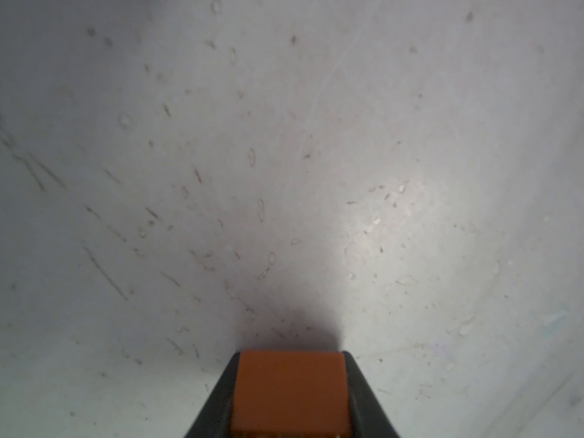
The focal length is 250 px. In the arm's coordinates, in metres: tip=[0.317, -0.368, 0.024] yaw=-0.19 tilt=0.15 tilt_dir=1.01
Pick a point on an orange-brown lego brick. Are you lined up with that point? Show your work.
Orange-brown lego brick: at (292, 386)
Where the gripper would land: (292, 359)
Offset right in the image ≈ -0.002 m
Offset up in the image ≈ 0.014 m, ignoring height (the point only appears below the landing spot because of the viewpoint)
Image right, in the arm's axes = (cos(yaw), sin(yaw)) = (cos(-0.19), sin(-0.19)) = (0.982, -0.189)
Image up, in the arm's axes = (-sin(yaw), cos(yaw)) = (0.189, 0.982)
Move = offset right * image right + offset up * image up = -0.002 * (0.982, -0.189) + 0.014 * (0.189, 0.982) = (0.001, 0.014) m
New position = tip + move = (0.317, -0.368) + (0.001, 0.014) = (0.318, -0.354) m
Distance to move = sqrt(0.001^2 + 0.014^2) = 0.014 m
Lined up (within 0.02 m)? 0.014 < 0.02, so yes
